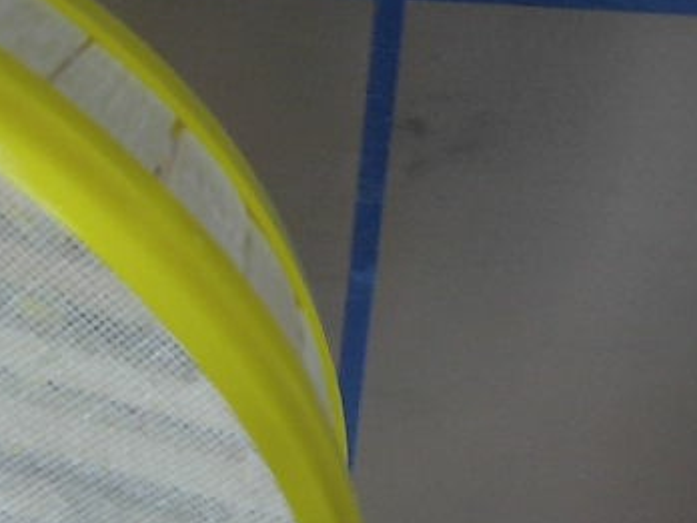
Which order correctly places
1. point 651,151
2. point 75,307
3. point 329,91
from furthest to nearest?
point 651,151, point 329,91, point 75,307

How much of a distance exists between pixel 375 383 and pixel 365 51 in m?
0.13

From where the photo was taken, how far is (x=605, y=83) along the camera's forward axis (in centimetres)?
32.3

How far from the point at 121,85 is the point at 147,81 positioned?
0.01 metres

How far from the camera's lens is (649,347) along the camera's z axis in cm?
36.7

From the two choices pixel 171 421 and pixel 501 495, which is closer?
pixel 171 421

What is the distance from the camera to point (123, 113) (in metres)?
0.12

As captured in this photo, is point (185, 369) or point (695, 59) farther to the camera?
point (695, 59)

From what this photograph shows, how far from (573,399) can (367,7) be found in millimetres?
174

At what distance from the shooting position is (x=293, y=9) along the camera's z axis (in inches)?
11.81

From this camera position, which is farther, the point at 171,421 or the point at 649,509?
the point at 649,509

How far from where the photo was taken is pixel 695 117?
1.091ft

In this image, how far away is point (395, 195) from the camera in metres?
0.33

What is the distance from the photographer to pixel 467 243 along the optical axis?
1.115 ft

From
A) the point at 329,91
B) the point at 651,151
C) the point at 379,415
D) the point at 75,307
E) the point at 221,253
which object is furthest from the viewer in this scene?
the point at 379,415

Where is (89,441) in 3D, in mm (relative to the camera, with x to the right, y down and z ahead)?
(-46, 32, 162)

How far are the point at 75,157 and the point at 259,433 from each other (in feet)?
0.14

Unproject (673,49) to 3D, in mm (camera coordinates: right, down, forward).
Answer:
(110, -72, 322)

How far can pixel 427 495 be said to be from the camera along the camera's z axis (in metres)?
0.38

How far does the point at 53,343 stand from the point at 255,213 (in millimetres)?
41

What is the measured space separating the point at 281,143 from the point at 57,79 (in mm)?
206

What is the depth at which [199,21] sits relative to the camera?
29.7 cm

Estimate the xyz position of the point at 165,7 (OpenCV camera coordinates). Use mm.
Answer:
(-59, -82, 294)
